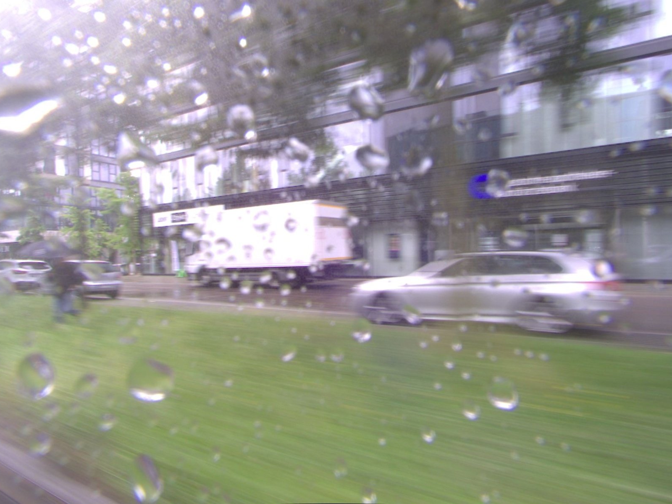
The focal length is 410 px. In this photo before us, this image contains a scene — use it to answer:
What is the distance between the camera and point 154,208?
98.3 feet

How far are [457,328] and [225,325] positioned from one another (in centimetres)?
384

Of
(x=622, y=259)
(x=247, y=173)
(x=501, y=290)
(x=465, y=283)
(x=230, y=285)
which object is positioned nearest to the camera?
(x=465, y=283)

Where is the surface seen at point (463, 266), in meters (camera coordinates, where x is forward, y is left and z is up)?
(5.61, -1.72, -0.19)

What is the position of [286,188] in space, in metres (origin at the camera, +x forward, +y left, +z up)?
(23.45, 2.84, 3.46)

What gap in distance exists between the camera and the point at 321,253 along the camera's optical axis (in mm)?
16215

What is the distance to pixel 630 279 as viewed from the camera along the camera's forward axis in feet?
50.8

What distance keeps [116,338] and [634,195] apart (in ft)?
56.8

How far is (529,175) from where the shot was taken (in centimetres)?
1806

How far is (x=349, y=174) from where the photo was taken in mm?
25205

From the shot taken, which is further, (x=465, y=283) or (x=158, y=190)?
(x=158, y=190)

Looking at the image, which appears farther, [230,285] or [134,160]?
[230,285]

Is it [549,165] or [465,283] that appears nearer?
[465,283]

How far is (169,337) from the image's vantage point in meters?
6.94

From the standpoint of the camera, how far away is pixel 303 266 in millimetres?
16676

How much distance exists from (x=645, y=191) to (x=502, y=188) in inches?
193

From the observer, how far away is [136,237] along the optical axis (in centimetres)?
3418

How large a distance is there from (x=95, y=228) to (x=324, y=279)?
39495 mm

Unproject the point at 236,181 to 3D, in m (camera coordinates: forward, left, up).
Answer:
(29.26, 7.06, 4.81)

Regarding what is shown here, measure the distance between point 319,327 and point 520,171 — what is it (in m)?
14.3

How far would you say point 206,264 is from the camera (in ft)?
64.1

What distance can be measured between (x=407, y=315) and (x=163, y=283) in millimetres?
18961

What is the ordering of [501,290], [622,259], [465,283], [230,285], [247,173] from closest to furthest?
[465,283] < [501,290] < [622,259] < [230,285] < [247,173]
